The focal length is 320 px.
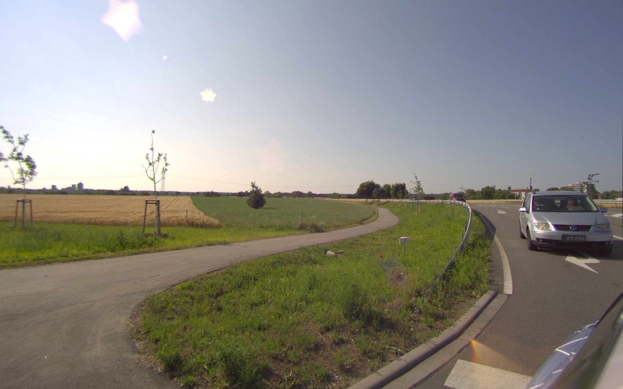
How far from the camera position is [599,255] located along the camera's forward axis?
25.7ft

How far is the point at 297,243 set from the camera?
42.9 ft

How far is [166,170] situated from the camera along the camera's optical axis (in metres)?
16.1

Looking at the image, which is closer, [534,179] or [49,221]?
[49,221]

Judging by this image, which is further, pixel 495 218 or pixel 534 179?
pixel 534 179

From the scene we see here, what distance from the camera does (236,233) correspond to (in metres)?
17.2

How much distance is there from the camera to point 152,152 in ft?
52.5

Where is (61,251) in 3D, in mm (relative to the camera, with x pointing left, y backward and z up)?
(7657, -10047, -1816)

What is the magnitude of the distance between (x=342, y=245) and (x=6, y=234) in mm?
17020

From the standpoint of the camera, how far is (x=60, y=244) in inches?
450

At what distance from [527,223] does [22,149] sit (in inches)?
987

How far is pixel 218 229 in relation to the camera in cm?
2084

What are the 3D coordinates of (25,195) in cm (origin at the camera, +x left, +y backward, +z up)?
(1670, -1907, -29)

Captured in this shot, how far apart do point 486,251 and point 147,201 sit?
565 inches

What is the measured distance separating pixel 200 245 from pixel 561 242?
11298 mm

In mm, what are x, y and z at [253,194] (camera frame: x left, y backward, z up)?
(13271, -79602, -782)

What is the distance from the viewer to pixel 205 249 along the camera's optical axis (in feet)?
36.7

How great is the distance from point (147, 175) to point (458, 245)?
13.8 meters

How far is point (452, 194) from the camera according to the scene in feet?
136

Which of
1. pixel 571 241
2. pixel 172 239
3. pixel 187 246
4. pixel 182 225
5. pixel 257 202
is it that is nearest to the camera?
pixel 571 241

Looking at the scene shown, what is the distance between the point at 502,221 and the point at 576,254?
9931 millimetres

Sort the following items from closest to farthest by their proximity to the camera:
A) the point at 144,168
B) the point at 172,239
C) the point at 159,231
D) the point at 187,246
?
the point at 187,246 → the point at 172,239 → the point at 144,168 → the point at 159,231

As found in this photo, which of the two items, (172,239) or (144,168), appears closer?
(172,239)
